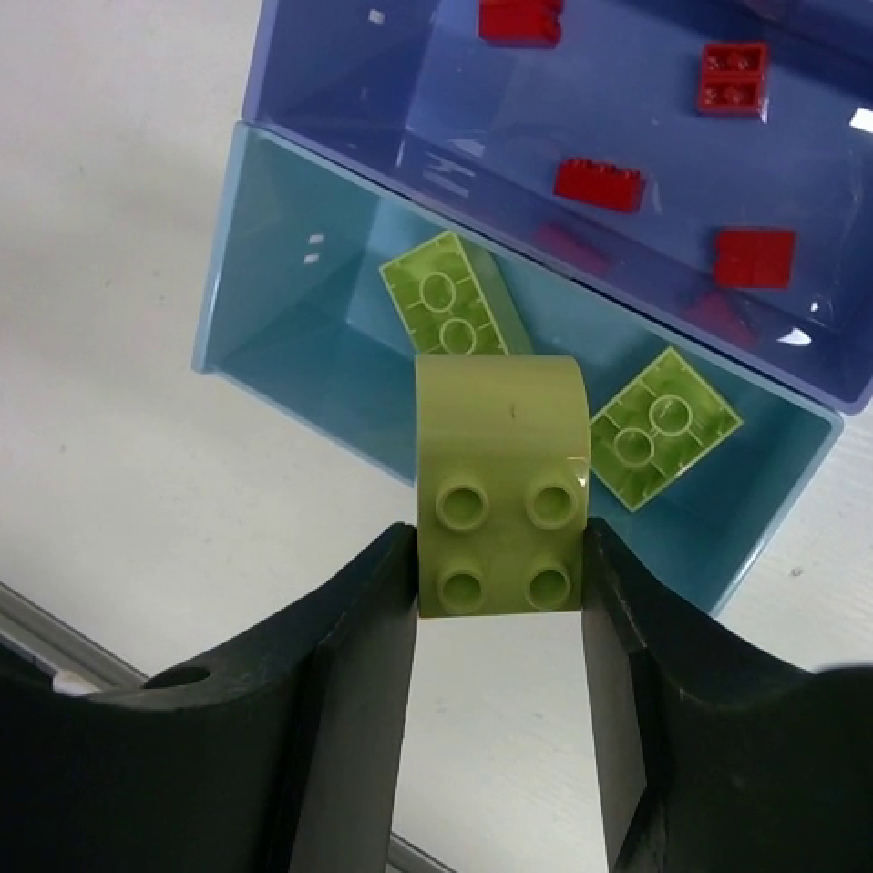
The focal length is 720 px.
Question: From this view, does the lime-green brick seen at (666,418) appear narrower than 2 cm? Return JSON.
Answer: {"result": false}

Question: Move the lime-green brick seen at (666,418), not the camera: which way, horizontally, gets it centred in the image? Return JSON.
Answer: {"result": "left"}

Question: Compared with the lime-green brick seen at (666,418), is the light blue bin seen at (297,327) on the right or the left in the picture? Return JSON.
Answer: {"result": "left"}

